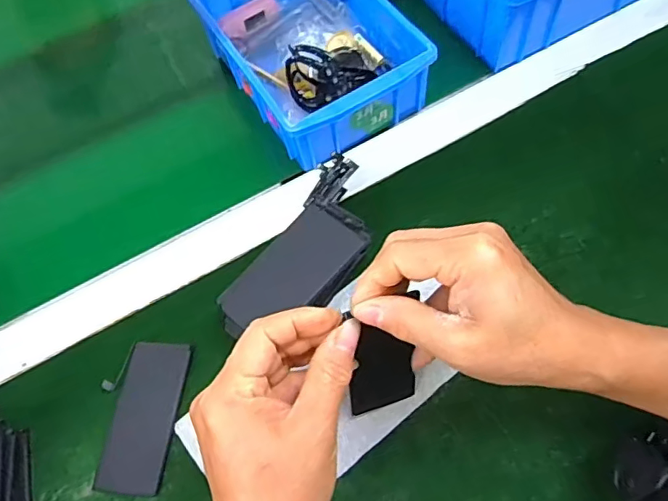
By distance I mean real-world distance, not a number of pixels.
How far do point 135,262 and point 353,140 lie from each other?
0.201 m

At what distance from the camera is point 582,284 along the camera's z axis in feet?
1.229

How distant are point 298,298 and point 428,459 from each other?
0.131m

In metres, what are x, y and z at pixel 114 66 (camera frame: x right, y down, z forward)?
(-0.211, -0.177, 0.535)

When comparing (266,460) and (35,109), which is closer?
(266,460)

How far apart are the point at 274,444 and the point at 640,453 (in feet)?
0.630

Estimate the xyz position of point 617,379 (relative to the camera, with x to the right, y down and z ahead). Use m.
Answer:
(0.136, 0.062, 0.247)

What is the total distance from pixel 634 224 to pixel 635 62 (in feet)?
0.546

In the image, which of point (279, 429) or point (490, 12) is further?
point (490, 12)

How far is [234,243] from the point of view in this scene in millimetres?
422

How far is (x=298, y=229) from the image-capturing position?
0.373 m

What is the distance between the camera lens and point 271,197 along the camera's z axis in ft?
1.429

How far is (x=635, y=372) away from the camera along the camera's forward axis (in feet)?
0.814

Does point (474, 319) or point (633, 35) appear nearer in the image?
point (474, 319)

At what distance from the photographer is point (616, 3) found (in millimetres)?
478

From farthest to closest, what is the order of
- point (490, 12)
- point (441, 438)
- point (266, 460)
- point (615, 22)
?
point (615, 22), point (490, 12), point (441, 438), point (266, 460)

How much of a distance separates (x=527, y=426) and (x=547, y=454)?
20mm

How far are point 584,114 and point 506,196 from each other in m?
0.113

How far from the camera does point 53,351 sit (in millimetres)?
399

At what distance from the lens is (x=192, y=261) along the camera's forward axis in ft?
1.379

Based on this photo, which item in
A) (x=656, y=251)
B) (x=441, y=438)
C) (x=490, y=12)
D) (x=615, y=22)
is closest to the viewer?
(x=441, y=438)

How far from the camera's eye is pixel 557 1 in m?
0.435

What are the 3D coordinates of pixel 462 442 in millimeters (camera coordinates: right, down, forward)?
(82, 122, 331)
